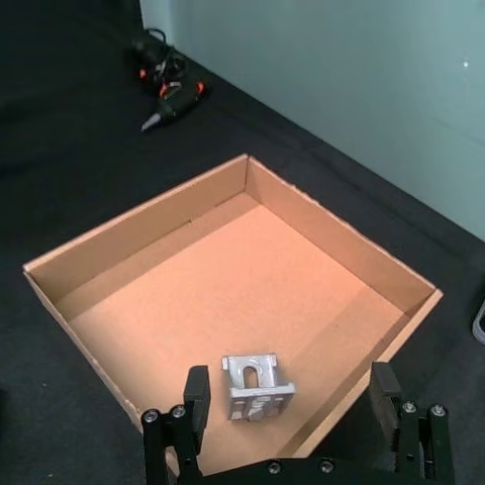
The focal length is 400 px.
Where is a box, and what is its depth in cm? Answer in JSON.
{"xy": [232, 265], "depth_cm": 32.2}
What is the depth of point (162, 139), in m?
0.426
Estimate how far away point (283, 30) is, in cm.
76.5
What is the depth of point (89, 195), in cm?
35.9
